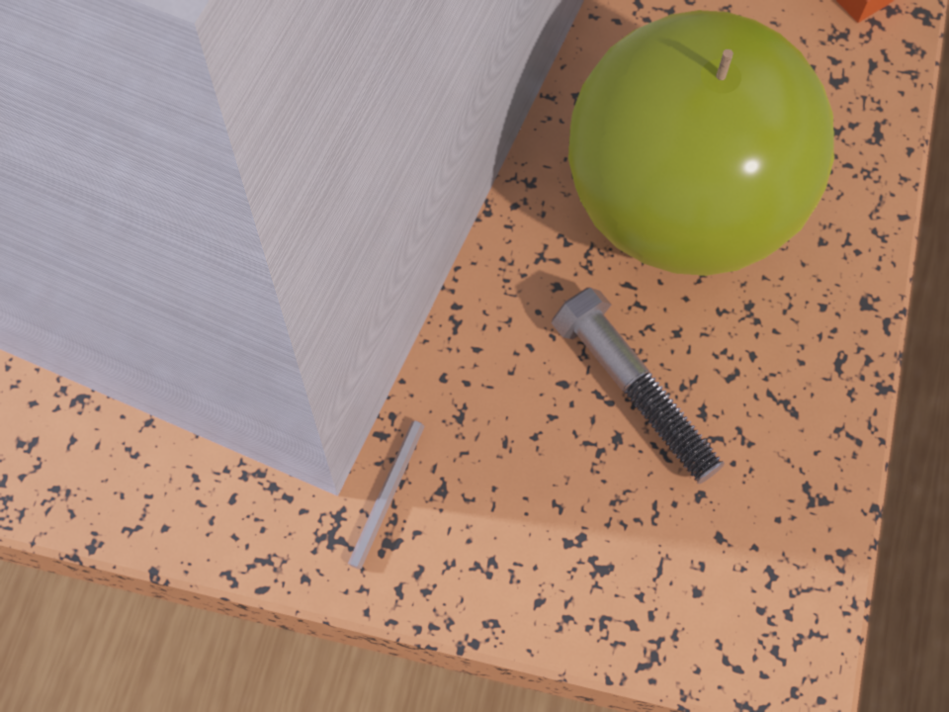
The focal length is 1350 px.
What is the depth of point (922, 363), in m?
1.084
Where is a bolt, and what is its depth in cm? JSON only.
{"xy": [635, 380], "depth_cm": 38.2}
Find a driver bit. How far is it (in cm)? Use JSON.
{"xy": [386, 494], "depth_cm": 37.7}
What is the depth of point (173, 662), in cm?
99.0
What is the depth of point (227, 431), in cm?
36.8
